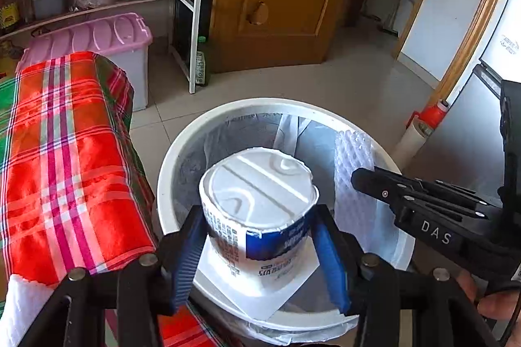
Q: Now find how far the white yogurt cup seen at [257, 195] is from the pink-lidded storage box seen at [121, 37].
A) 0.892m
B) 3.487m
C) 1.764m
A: A) 0.892m
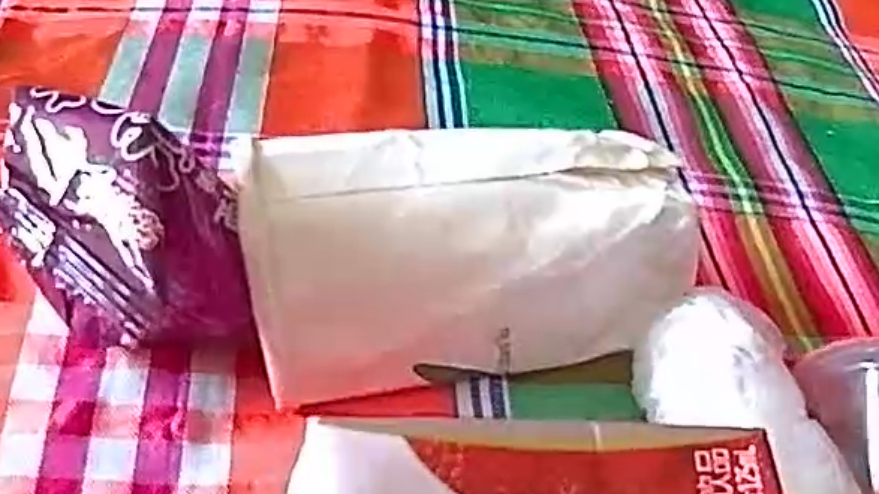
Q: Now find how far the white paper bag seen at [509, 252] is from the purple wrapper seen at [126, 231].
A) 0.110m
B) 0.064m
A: B) 0.064m
